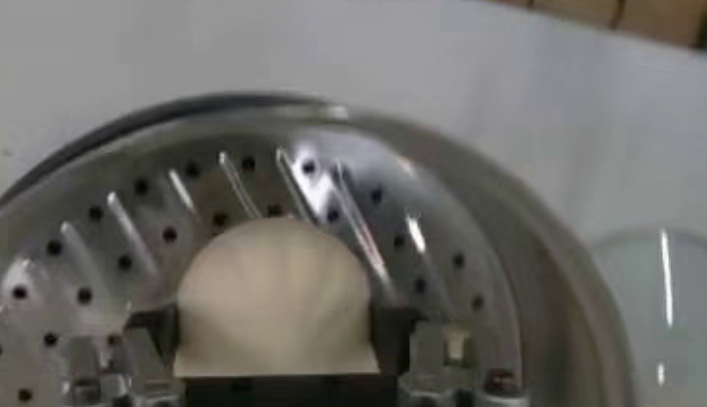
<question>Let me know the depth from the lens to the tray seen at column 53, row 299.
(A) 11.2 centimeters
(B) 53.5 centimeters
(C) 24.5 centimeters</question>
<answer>(C) 24.5 centimeters</answer>
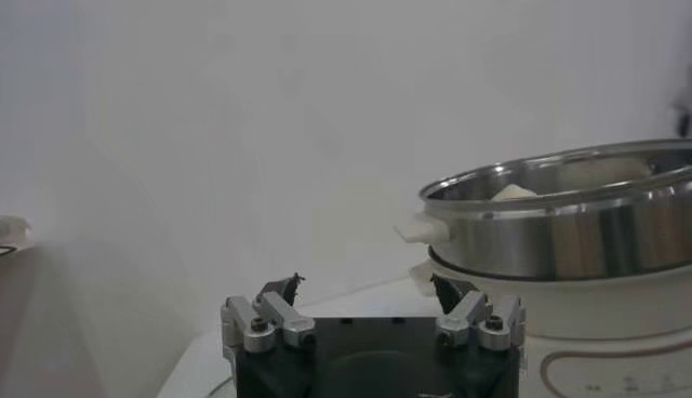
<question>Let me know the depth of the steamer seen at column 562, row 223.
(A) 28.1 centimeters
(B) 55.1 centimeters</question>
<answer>(A) 28.1 centimeters</answer>
